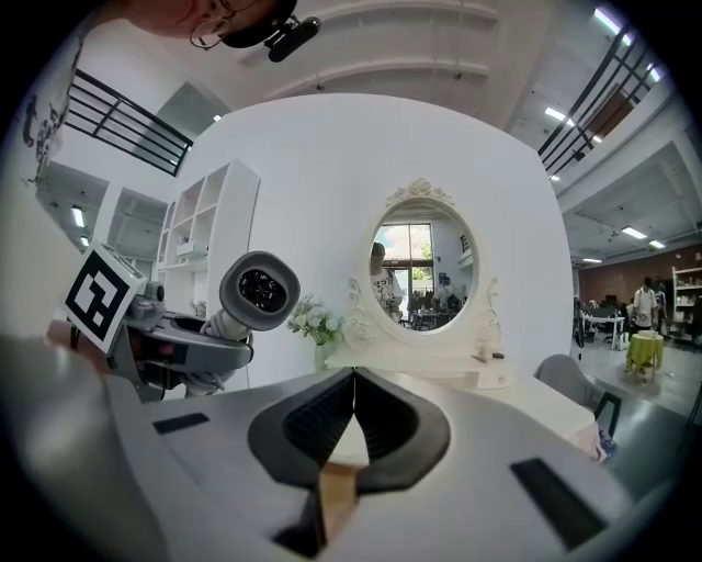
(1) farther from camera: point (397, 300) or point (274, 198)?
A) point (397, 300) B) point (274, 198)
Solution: B)
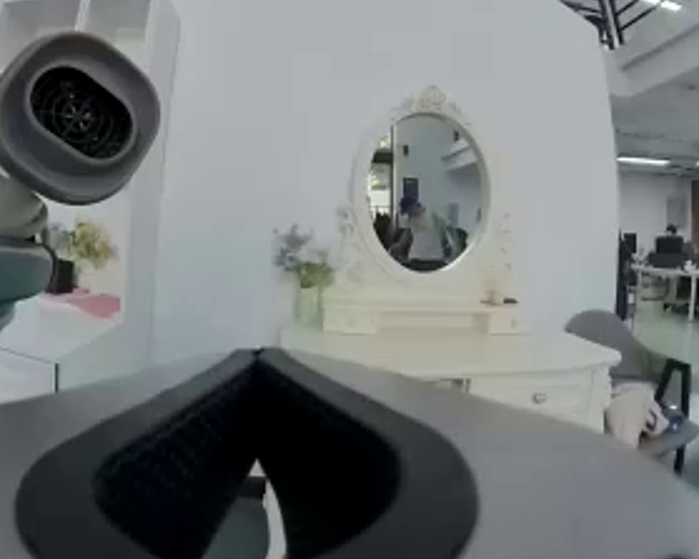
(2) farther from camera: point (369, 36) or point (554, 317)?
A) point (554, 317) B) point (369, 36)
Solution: A)
